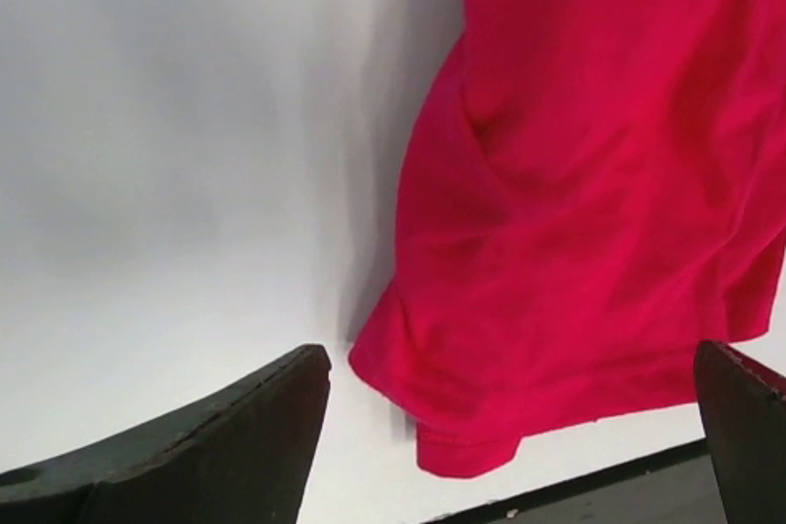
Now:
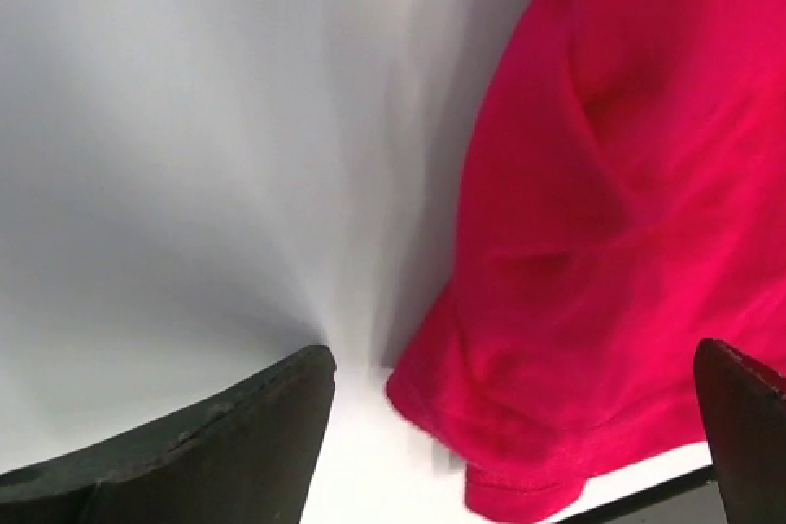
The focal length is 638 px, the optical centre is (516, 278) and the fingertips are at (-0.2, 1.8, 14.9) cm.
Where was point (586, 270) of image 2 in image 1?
[498, 258]
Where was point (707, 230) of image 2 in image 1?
[604, 233]
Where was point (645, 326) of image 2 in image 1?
[557, 309]
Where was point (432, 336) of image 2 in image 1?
[381, 311]
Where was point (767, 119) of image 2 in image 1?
[645, 146]
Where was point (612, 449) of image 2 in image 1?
[537, 413]
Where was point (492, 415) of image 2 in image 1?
[431, 377]
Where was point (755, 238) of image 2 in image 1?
[649, 241]
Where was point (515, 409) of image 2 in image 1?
[450, 372]
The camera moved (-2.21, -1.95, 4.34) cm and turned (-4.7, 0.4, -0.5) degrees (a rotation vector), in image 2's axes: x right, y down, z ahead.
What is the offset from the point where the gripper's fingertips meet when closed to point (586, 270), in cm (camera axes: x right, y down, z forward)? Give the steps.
In image 1: (498, 258)
Lens distortion: small
With the camera's turn undone = (498, 258) rotated by (4.7, -0.4, 0.5) degrees = (494, 205)
Shift in x = 494 − 586 = -92 px
Pixels from centre = 494 − 516 = -22 px
Depth = (focal length × move right − pixels from centre × move ahead) / shift = (638 × (-2.21) − (-22) × 4.34) / (-92) = (-1409.98 − (-95.48)) / (-92) = -1314.5 / (-92) = 14.3 cm
Right of the camera = (x − centre x) × depth / focal length = (586 − 516) × 14.3 / 638 = 1.6 cm
Down from the camera = (y − centre y) × depth / focal length = (270 − 278) × 14.3 / 638 = -0.2 cm
Offset = (right, down, depth) − fingertips = (1.6, -0.2, 14.3) − (-0.2, 1.8, 14.9) = (1.8, -2.0, -0.6) cm
Is that point where the fingertips would close? maybe
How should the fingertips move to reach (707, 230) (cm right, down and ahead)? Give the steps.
In image 1: (604, 233)
Lens distortion: small
With the camera's turn undone = (604, 233) rotated by (4.7, -0.4, 0.5) degrees = (601, 181)
Shift in x = 601 − 707 = -106 px
Pixels from centre = 601 − 516 = 85 px
Depth = (focal length × move right − pixels from centre × move ahead) / shift = (638 × (-2.21) − 85 × 4.34) / (-106) = (-1409.98 − 368.9) / (-106) = -1778.88 / (-106) = 16.8 cm
Right of the camera = (x − centre x) × depth / focal length = (707 − 516) × 16.8 / 638 = 5.0 cm
Down from the camera = (y − centre y) × depth / focal length = (230 − 278) × 16.8 / 638 = -1.3 cm
Offset = (right, down, depth) − fingertips = (5.0, -1.3, 16.8) − (-0.2, 1.8, 14.9) = (5.2, -3.1, 1.9) cm
Is that point where the fingertips would close? no
